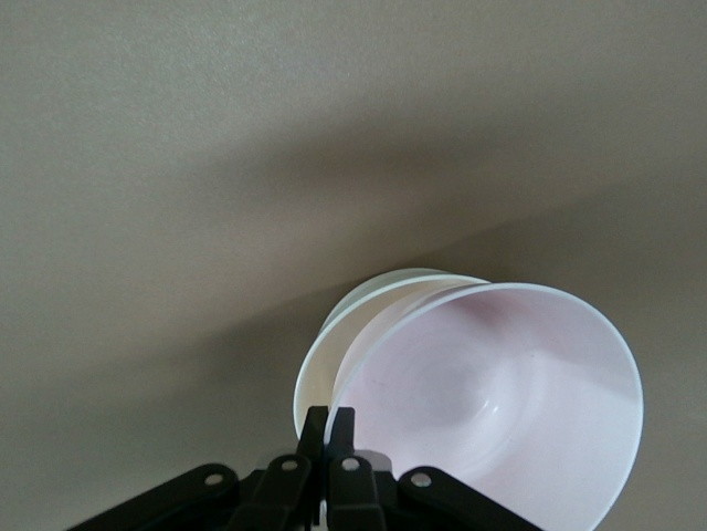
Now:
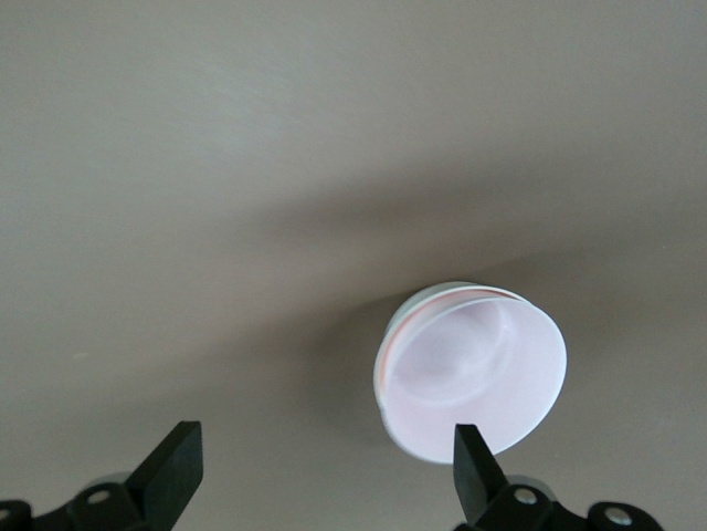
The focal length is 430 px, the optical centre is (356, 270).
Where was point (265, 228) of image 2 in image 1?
[137, 199]
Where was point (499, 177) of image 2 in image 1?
[476, 102]
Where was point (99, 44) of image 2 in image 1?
out of view
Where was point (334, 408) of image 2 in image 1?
[272, 433]
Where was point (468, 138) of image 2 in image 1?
[427, 44]
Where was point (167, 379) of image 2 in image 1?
[38, 414]
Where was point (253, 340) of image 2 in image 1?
[148, 355]
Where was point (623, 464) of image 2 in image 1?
[646, 468]
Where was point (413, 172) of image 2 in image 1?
[347, 101]
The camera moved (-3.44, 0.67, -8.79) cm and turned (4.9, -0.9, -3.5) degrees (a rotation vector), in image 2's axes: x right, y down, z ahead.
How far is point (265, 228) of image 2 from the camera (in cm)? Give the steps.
Match in image 1: (137, 199)
Lens distortion: small
Corrected for the turn = (137, 199) rotated by (-4.9, 0.9, 3.5) degrees = (151, 224)
Parallax in x = 151 - 265 = -114 px
Pixels from centre = 151 - 356 = -205 px
Depth = (focal length * move right - pixels from centre * move ahead) / parallax = (430 * (-3.44) - (-205) * (-8.79)) / (-114) = (-1479.2 - 1801.95) / (-114) = -3281.15 / (-114) = 28.8 cm
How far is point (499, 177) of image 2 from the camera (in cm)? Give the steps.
Match in image 1: (476, 102)
Lens distortion: small
Corrected for the turn = (476, 102) rotated by (-4.9, 0.9, 3.5) degrees = (489, 150)
Parallax in y = 150 - 177 = -27 px
Pixels from centre = 150 - 270 = -120 px
Depth = (focal length * move down - pixels from centre * move ahead) / parallax = (430 * 0.67 - (-120) * (-8.79)) / (-27) = (288.1 - 1054.8) / (-27) = -766.7 / (-27) = 28.4 cm
